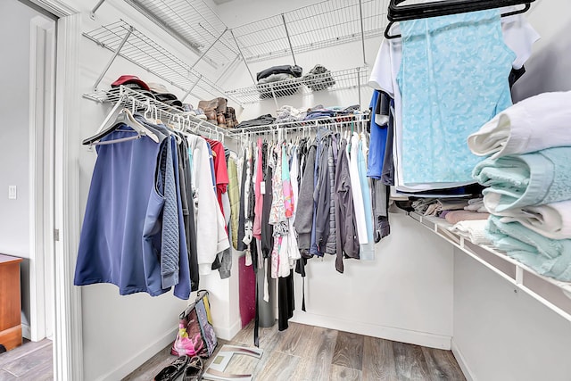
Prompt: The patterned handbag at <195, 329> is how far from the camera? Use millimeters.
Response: 1724 millimeters

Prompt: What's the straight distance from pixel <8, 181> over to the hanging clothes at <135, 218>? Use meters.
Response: 1.557 meters

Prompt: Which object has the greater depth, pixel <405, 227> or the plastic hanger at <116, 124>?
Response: pixel <405, 227>

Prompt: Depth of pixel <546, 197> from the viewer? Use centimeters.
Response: 49.7 centimeters

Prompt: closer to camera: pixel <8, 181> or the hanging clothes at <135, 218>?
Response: the hanging clothes at <135, 218>

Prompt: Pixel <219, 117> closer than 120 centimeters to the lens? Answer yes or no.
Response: no

